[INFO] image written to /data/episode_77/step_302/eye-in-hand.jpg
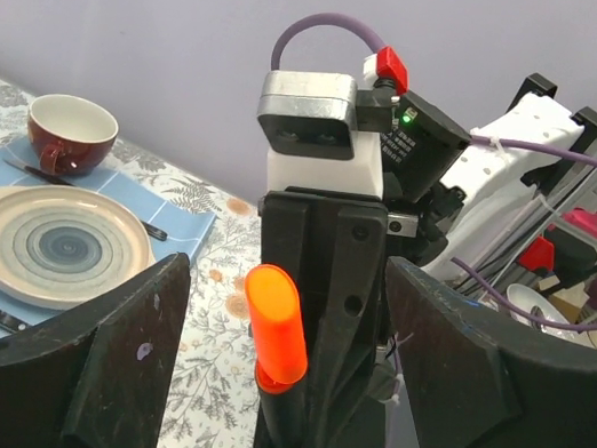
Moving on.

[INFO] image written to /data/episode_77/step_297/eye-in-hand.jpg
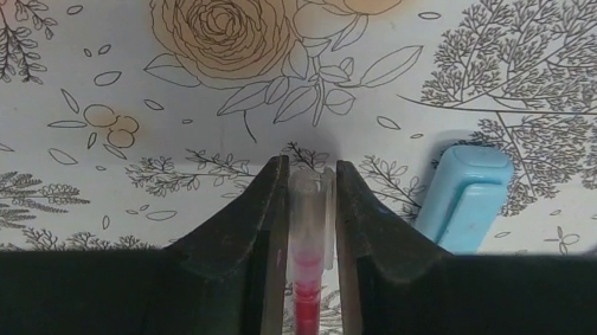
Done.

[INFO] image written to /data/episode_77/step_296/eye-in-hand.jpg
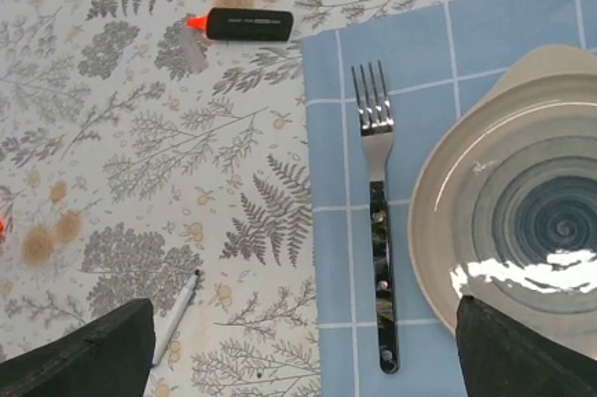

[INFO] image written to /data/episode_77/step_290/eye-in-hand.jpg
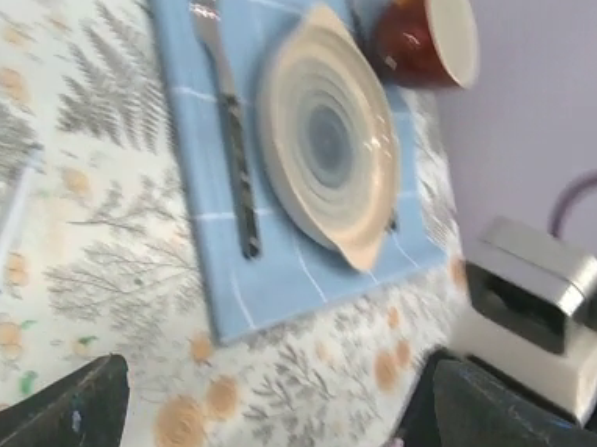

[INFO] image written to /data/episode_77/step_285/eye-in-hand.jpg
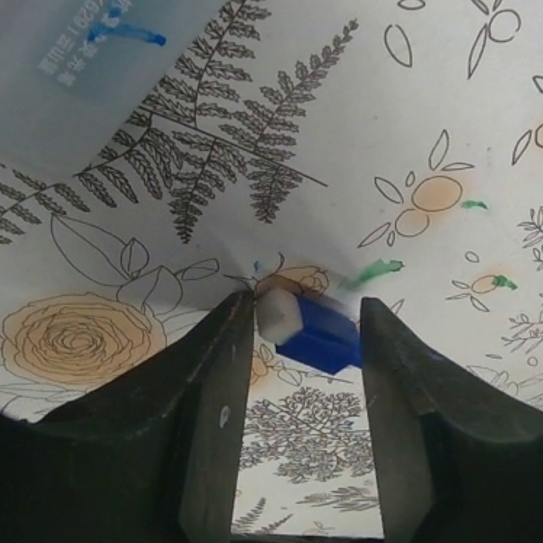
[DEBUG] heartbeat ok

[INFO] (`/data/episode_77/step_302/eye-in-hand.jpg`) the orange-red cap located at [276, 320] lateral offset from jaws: Left by 0.3cm.
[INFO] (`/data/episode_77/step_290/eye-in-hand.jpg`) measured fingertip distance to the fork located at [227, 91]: 32.4cm.
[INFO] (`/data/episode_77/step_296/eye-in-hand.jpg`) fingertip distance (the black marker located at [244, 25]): 35.5cm.
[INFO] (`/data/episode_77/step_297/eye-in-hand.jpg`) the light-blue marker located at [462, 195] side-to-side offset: Right by 4.7cm.
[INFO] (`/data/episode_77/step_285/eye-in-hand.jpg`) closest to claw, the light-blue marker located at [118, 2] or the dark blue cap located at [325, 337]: The dark blue cap.
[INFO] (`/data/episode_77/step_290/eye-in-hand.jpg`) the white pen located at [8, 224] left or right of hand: Left.
